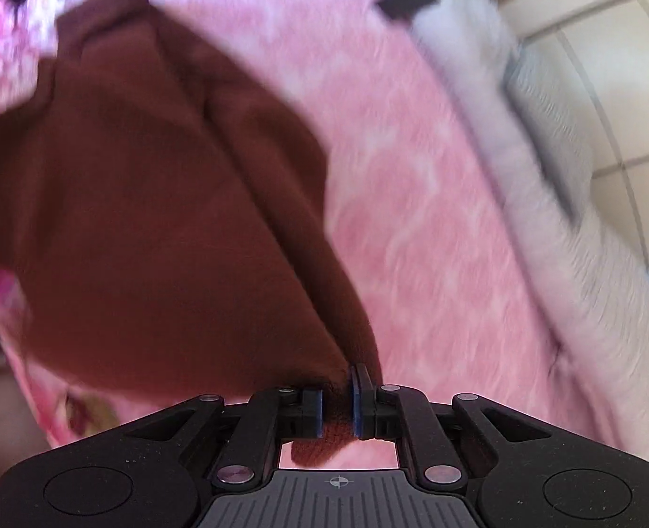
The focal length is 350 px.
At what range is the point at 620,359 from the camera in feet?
1.90

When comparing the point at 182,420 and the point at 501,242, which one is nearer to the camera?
the point at 182,420

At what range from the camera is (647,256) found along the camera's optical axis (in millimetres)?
1364

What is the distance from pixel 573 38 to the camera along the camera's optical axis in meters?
1.34

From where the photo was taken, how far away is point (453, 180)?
26.31 inches

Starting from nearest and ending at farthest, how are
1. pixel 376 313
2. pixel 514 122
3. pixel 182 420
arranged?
1. pixel 182 420
2. pixel 376 313
3. pixel 514 122

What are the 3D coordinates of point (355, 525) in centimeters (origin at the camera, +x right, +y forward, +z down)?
(0.4, 4.2, 3.9)

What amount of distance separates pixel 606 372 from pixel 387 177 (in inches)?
25.38

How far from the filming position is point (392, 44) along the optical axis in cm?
67.5

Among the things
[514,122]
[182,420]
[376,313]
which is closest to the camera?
[182,420]

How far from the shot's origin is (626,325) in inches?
24.36

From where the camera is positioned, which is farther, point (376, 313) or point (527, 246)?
point (527, 246)

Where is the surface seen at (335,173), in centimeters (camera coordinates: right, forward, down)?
(1.4, 48.5, -12.7)

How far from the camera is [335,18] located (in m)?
0.58

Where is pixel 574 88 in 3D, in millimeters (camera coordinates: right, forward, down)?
(1396, 1464, -1039)

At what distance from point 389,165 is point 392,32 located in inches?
16.08

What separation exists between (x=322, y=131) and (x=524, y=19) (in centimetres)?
203.9

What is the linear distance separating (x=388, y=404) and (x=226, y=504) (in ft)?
0.18

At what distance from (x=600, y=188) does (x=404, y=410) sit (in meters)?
2.15

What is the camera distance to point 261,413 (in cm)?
7.9

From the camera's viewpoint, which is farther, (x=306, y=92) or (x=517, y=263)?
(x=517, y=263)

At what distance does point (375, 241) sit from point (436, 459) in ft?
1.47

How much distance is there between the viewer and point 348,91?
1.787 ft
